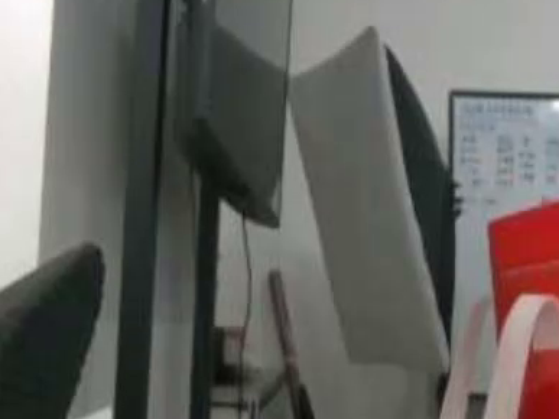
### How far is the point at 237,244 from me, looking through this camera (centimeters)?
310

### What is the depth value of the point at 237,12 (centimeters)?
104

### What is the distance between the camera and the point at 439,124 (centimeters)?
318

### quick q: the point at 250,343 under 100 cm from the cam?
nope

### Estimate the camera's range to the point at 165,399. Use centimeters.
150

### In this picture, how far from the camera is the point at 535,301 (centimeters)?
36

